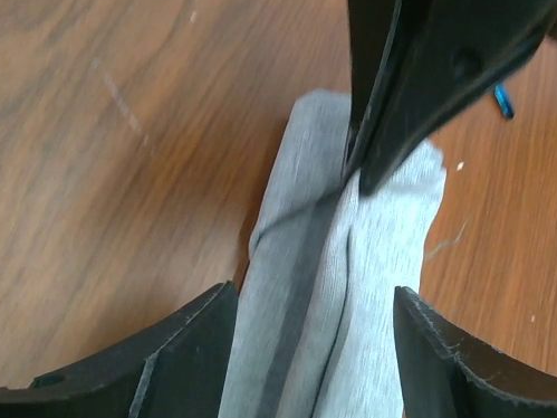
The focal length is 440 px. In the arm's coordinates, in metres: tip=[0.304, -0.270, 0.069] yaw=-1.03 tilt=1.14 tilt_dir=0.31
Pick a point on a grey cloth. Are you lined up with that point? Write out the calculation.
Grey cloth: pixel (311, 410)
Where the gripper would land, going straight down: (269, 303)
Gap right in the image ≈ 0.016 m
Gap up in the image ≈ -0.042 m
Image right, in the arm's axes = (cos(yaw), sin(yaw)) = (cos(-1.03), sin(-1.03)) = (0.515, -0.857)
Image up, in the arm's axes = (-sin(yaw), cos(yaw)) = (0.857, 0.515)
Move = gap right × image right + gap up × image up = 0.016 × (0.515, -0.857) + (-0.042) × (0.857, 0.515) = (-0.028, -0.035) m
Target = tip + move = (0.304, -0.270) + (-0.028, -0.035) = (0.276, -0.305) m
Length of the move = √((-0.028)² + (-0.035)²) = 0.045 m
Lined up (within 0.02 m)? 0.045 ≥ 0.02, so no
